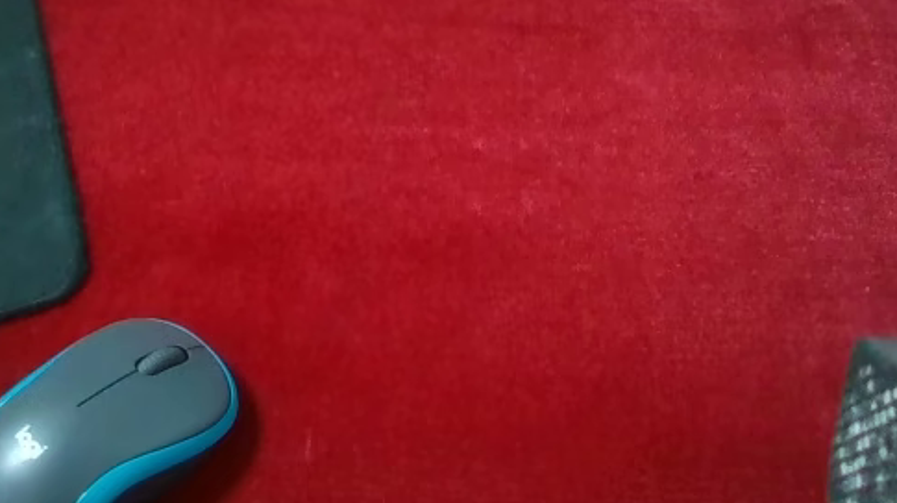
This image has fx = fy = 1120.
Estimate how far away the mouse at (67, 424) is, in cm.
36.8
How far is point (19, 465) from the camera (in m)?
0.339
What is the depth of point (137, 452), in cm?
34.7
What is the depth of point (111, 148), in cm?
46.3
